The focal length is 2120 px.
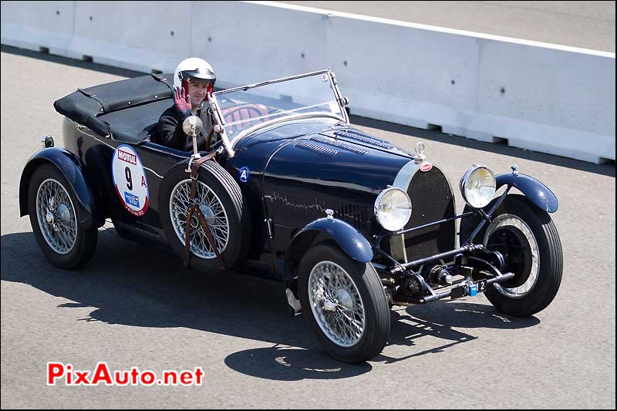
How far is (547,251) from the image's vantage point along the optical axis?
532 inches

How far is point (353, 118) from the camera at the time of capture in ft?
79.5

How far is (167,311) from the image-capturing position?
14.4 metres

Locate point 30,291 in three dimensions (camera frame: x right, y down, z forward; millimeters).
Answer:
(-1993, 619, 15164)

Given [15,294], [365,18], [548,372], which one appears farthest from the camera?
[365,18]

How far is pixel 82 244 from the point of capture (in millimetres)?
15734

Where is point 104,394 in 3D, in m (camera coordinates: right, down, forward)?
(-1.14, 1.06, 11.85)

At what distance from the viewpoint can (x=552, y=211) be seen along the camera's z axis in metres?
13.7

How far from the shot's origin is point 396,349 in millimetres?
12945

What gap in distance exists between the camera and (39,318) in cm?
1415

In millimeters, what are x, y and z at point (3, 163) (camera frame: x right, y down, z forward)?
(-3055, -425, 21187)

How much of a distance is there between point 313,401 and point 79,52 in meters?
19.0

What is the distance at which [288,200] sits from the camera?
1366 cm

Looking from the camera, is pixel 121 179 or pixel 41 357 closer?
pixel 41 357

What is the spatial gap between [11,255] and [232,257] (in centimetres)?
339

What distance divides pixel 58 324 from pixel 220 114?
6.04 ft

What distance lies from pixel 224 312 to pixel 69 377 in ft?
7.25

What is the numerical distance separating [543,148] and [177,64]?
25.6 feet

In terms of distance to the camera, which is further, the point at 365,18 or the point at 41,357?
the point at 365,18

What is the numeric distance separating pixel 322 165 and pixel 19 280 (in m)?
3.20

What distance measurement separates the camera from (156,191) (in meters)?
15.0

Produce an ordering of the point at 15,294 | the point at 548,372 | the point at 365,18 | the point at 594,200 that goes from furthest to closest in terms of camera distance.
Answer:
1. the point at 365,18
2. the point at 594,200
3. the point at 15,294
4. the point at 548,372

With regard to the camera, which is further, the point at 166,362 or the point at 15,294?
the point at 15,294
